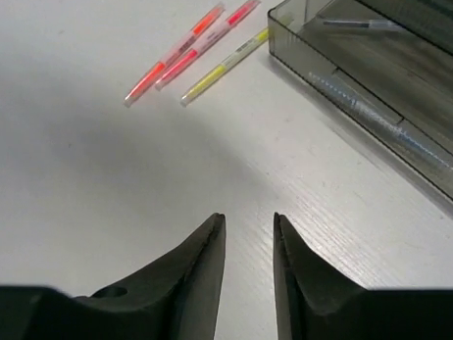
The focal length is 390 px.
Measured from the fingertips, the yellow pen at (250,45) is 285 millimeters away.
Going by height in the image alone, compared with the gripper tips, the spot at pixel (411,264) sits lower.
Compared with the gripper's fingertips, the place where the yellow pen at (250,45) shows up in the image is higher.
